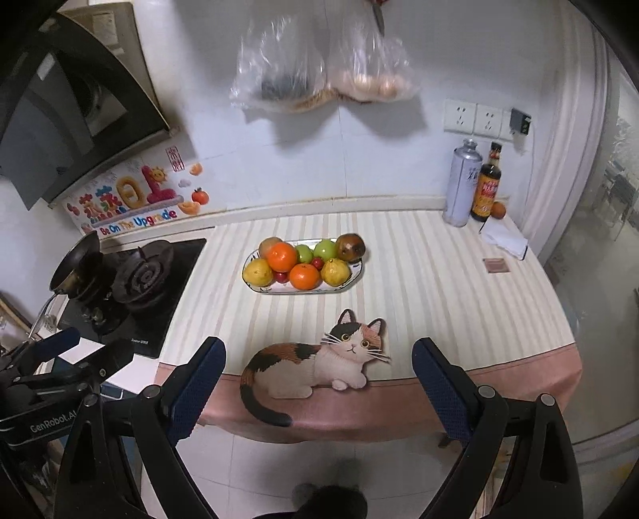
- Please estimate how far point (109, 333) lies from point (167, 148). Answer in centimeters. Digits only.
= 56.6
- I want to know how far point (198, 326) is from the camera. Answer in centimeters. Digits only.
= 51.4
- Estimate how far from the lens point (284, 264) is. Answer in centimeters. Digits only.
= 50.6
